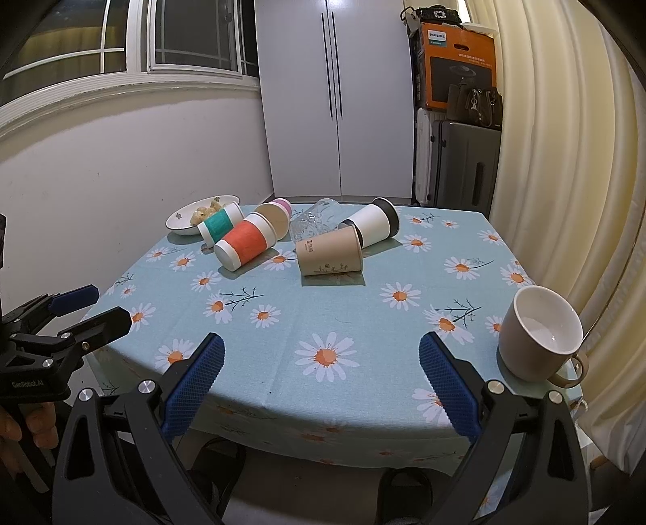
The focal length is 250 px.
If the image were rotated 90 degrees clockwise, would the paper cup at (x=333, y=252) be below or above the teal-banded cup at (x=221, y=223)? below
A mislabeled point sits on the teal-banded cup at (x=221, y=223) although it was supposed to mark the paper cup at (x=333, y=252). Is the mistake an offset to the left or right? left
